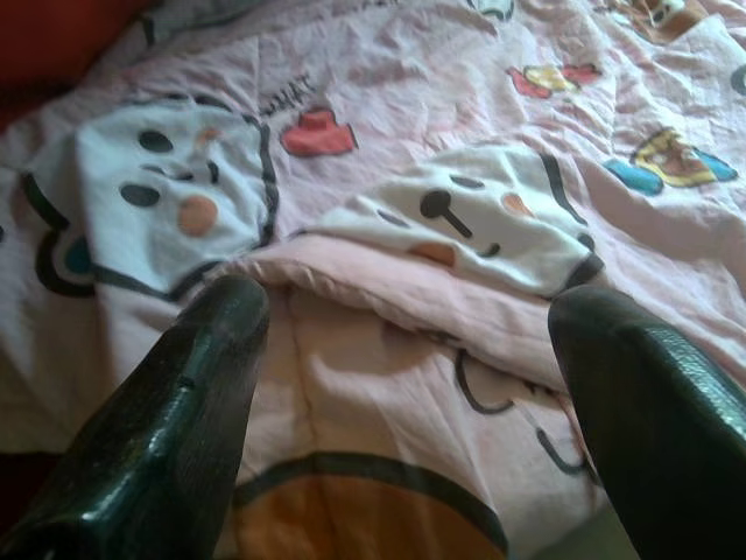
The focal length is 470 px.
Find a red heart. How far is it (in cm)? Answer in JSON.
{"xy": [317, 134], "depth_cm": 40.3}
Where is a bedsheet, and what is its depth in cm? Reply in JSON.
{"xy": [438, 163], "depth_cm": 32.1}
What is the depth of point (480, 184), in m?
0.300
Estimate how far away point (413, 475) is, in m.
0.212
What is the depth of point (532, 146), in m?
0.372
